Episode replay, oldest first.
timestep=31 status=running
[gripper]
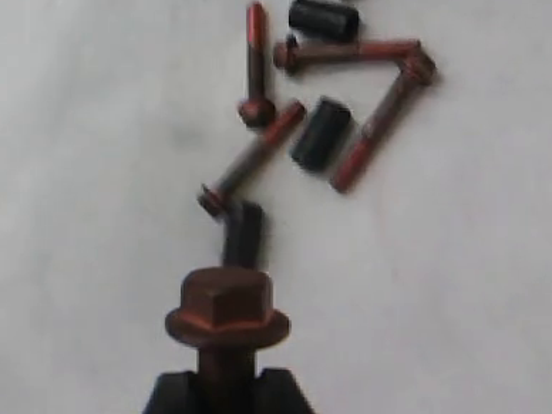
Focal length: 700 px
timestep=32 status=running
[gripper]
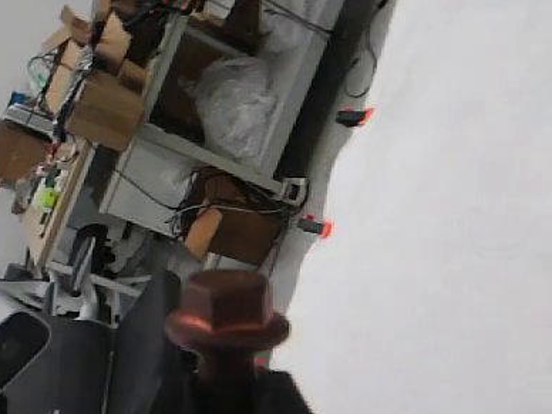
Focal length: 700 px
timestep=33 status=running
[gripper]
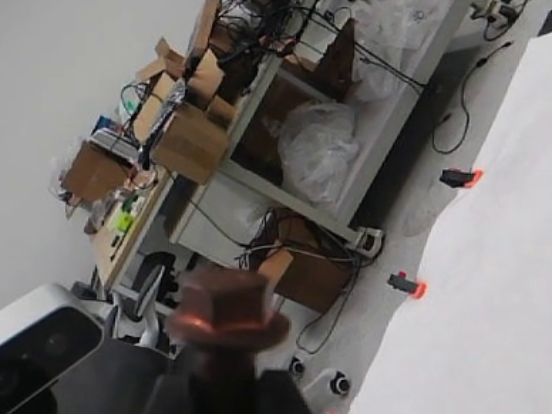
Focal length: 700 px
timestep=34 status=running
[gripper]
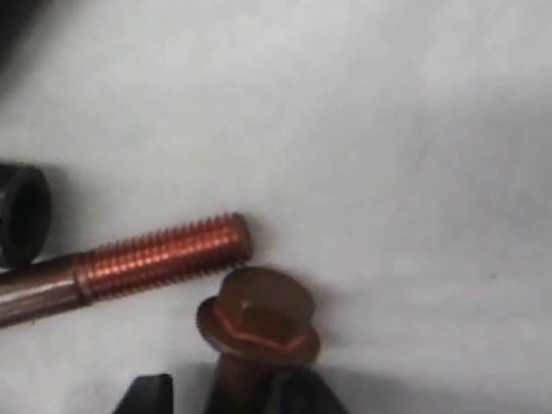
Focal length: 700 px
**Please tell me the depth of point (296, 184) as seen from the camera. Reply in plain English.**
I'd estimate 11.8 centimetres.

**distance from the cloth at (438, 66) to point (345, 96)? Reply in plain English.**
Somewhere around 1.5 centimetres.

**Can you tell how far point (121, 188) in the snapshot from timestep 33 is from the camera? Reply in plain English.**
Estimated at 368.5 centimetres.

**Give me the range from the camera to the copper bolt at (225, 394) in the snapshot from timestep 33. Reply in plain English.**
The copper bolt at (225, 394) in the snapshot from timestep 33 sits about 10.3 centimetres away.

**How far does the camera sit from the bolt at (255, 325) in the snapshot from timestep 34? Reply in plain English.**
The depth is 10.6 centimetres.

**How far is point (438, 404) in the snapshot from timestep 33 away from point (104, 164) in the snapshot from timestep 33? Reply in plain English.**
Approximately 329.8 centimetres.

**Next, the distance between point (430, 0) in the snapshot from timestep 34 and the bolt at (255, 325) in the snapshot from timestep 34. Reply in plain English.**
Roughly 5.6 centimetres.

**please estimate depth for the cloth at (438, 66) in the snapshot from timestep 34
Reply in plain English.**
It's roughly 11.2 centimetres from the lens.

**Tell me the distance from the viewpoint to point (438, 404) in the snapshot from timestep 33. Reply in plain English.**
Its depth is about 60.4 centimetres.

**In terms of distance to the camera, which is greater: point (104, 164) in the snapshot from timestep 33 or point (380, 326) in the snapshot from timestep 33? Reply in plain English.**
Point (104, 164) in the snapshot from timestep 33 is the more distant one.

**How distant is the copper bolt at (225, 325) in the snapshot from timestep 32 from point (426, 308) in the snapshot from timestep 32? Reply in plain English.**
The distance is about 46.2 centimetres.

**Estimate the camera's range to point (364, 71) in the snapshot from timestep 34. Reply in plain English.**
I'd say 11.4 centimetres.

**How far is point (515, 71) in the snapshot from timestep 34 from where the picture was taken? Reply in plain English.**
It's roughly 11.1 centimetres from the lens.

